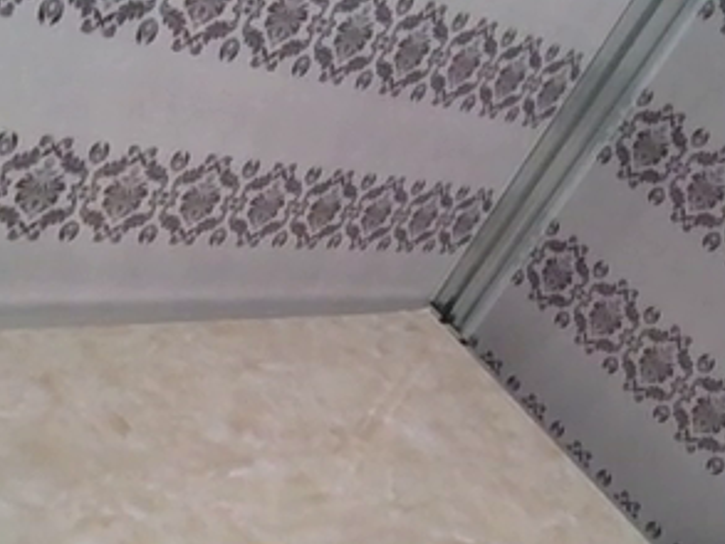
What's the spatial distance between the surface at (191, 55) and the surface at (515, 216)?
39.8 cm.

Range to the surface at (402, 184)?
77.7 cm.

depth from camera for the surface at (191, 55)
56.9 cm.

Is the surface at (399, 515) further back in the scene than the surface at (466, 8)?
No.

Camera distance of the surface at (196, 68)?
57.7 cm.

How far is the surface at (399, 515) to the surface at (196, 68)?
29.4 cm.

What distance separates the surface at (654, 80) from the camera?
82.2 cm.

